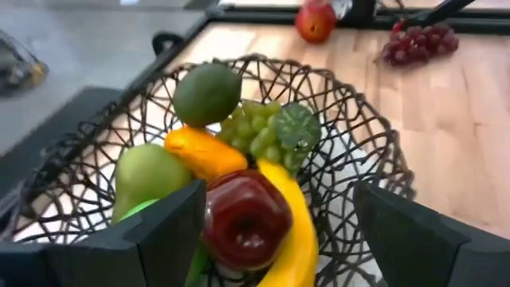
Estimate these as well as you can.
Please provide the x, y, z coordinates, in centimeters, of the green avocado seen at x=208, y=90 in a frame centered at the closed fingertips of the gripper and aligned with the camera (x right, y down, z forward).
-6.4, -8.0, 17.4

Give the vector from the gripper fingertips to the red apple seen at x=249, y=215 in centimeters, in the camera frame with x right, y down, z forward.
-1.6, 3.0, 7.1

